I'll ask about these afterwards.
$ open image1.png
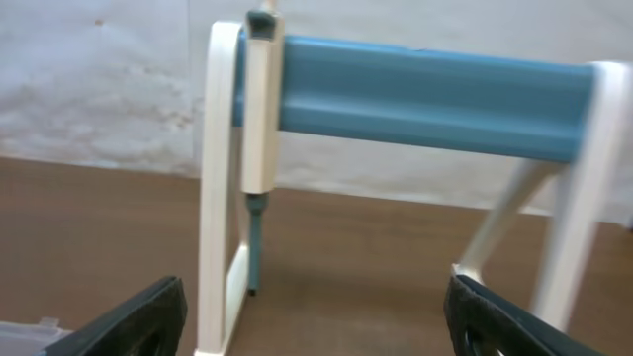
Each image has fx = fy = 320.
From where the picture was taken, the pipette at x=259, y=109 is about 23.1cm away.
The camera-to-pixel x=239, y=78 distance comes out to 25.8cm.
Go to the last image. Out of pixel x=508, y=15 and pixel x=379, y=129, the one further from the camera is pixel x=508, y=15.
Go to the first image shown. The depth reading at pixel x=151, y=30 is 50.7cm.
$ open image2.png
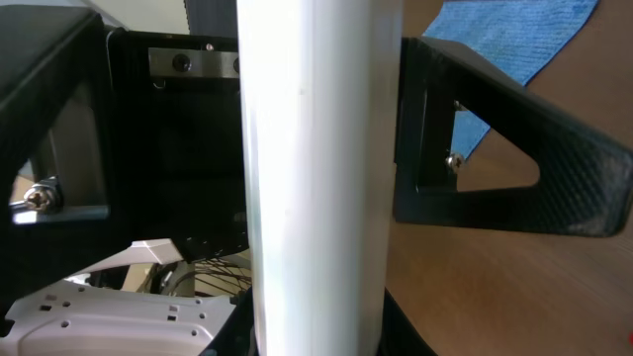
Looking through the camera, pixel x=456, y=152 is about 43.6cm away.
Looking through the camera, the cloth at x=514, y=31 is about 47.0cm away.
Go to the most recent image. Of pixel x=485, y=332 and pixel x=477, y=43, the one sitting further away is pixel x=477, y=43.
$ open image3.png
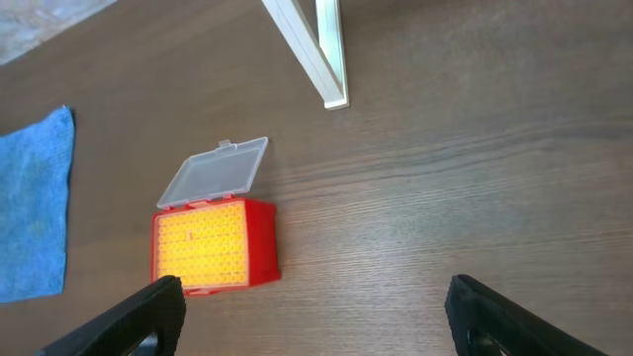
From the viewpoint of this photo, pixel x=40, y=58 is 63.5cm away.
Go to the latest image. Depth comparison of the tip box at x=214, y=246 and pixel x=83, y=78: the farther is pixel x=83, y=78.
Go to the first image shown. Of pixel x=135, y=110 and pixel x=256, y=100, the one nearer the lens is pixel x=256, y=100.
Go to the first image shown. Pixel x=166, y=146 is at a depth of 58.2cm.
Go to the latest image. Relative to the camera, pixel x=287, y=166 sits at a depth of 36.5cm.
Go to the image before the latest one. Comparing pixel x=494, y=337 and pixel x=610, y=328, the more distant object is pixel x=494, y=337.
